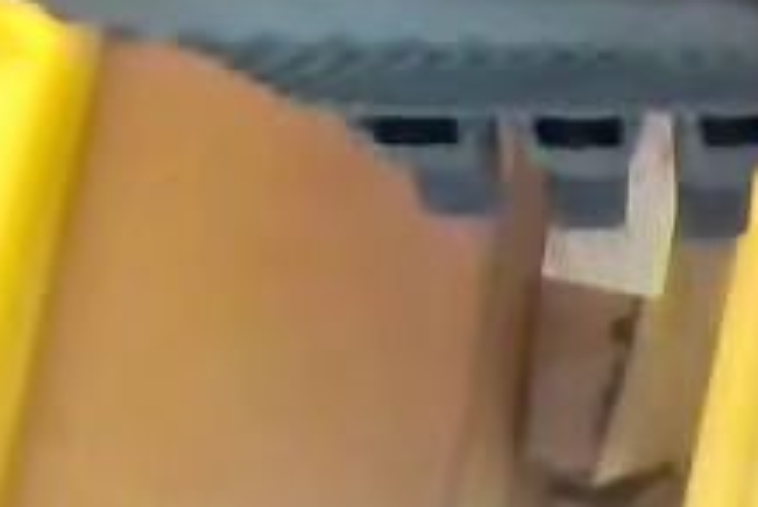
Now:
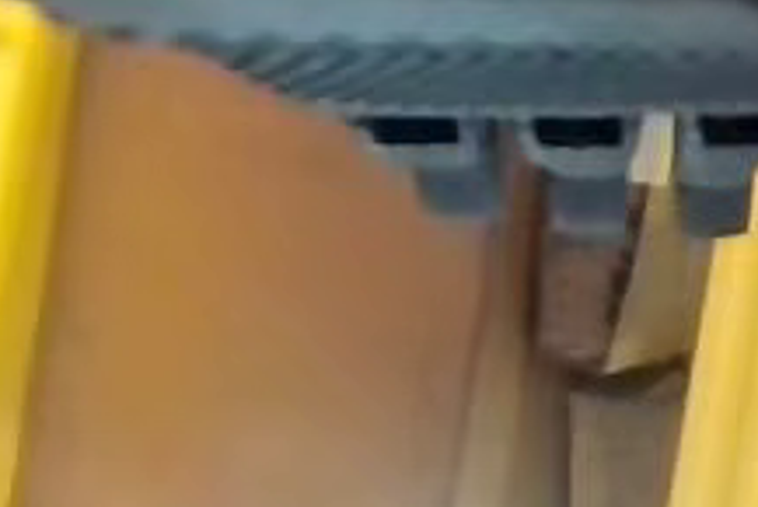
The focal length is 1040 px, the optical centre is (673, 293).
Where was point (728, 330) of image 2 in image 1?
[714, 494]
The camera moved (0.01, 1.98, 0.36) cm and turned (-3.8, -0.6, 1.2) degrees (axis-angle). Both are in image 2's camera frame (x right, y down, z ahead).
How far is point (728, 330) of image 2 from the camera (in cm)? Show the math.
In image 1: (714, 494)
Lens distortion: small
With the camera's turn undone = (714, 494) rotated by (3.8, 0.6, -1.2) degrees = (728, 422)
Disparity in y = 422 - 330 = 92 px
Pixels from centre = 422 - 293 = 129 px
Depth = (focal length × move down - pixels from centre × move ahead) / disparity = (1040 × 1.98 - 129 × 0.36) / 92 = (2059.2 - 46.44) / 92 = 2012.76 / 92 = 21.9 cm
